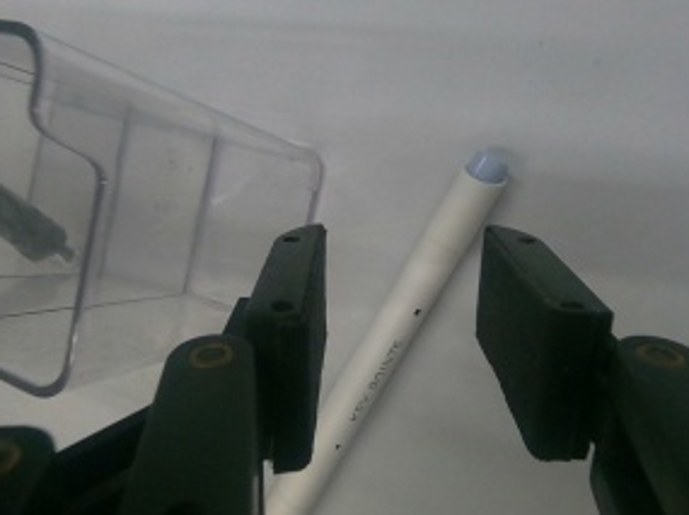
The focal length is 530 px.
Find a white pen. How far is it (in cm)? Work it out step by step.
Location: (409, 308)
Endpoints: (368, 330), (405, 352)
Size in pixels = √((405 - 368)² + (352 - 330)²) = 43 px
Actual size ≈ 1.3 cm
Distance = focal length × actual size / size in pixels = 530 × 1.3 / 43 = 16.0 cm
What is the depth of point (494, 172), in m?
0.14
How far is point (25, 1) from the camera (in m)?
0.22
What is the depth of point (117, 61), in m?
0.20
